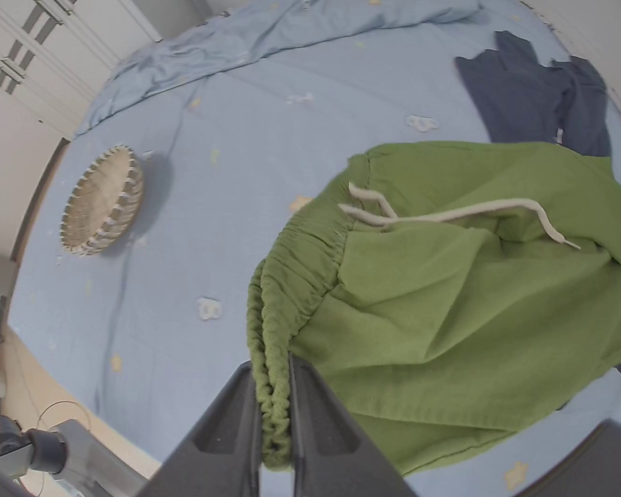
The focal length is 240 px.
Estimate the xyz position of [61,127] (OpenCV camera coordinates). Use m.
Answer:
(-2.062, -1.035, 1.209)

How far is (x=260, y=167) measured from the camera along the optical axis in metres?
0.38

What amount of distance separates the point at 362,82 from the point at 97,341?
0.73 m

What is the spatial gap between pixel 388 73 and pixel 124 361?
2.362 ft

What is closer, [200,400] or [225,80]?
[200,400]

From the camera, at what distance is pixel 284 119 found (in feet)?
1.34

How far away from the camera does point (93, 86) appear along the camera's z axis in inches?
37.73

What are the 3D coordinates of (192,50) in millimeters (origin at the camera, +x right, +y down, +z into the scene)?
(-334, -603, 534)

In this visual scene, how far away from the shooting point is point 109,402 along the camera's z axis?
0.987 feet

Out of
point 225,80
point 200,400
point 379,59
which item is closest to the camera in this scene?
point 200,400

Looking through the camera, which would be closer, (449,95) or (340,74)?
(449,95)

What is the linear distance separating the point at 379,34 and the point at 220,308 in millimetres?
668

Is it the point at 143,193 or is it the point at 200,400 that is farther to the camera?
the point at 143,193

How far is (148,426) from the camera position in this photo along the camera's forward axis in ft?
0.91

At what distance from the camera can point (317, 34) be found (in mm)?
465

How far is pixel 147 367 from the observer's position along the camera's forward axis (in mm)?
312

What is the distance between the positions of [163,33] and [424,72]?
1.27 m

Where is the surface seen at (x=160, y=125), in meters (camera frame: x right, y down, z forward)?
(-0.394, -0.335, 0.521)

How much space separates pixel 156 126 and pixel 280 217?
1.655 feet

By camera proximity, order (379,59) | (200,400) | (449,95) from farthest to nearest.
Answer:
(379,59) > (449,95) > (200,400)

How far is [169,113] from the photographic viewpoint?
1.739 ft

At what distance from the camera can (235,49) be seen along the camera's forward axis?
0.51 meters

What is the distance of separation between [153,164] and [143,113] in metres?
0.31
